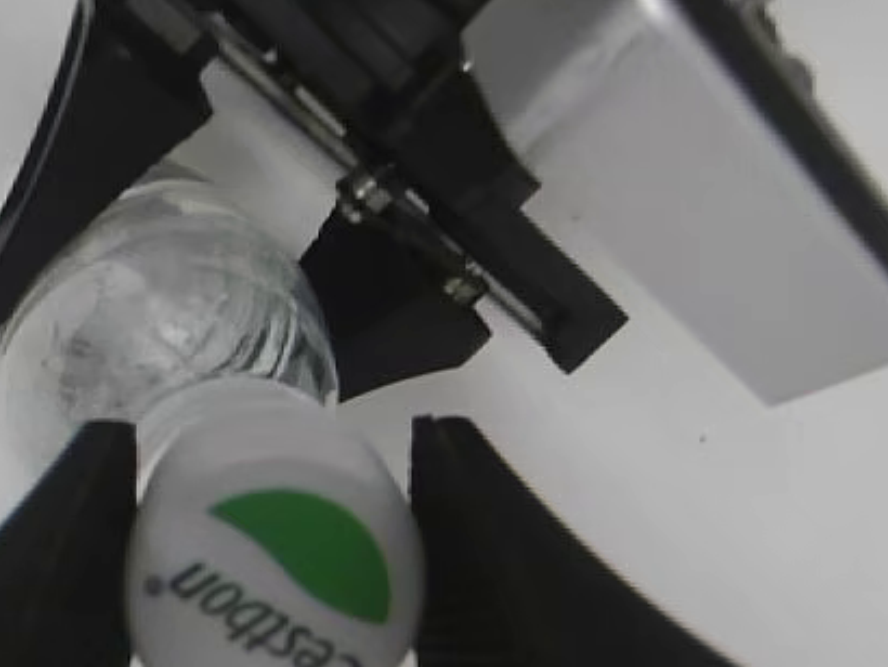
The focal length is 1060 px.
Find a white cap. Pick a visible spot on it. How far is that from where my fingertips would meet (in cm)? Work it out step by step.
Where the fingertips would meet: at (278, 503), depth ~ 12.1 cm
White cap: at (276, 553), depth ~ 10.6 cm
Forward = object depth - fingertip depth = 10.6 - 12.1 = -1.5 cm
Right of the fingertips ~ 0.0 cm
Down from the fingertips ~ 0.2 cm
Total distance = sqrt(forward**2 + right**2 + down**2) = sqrt((-1.5)**2 + 0.0**2 + 0.2**2) = 1.5 cm
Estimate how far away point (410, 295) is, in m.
0.207
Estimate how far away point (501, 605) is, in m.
0.084
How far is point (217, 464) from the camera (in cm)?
10.8
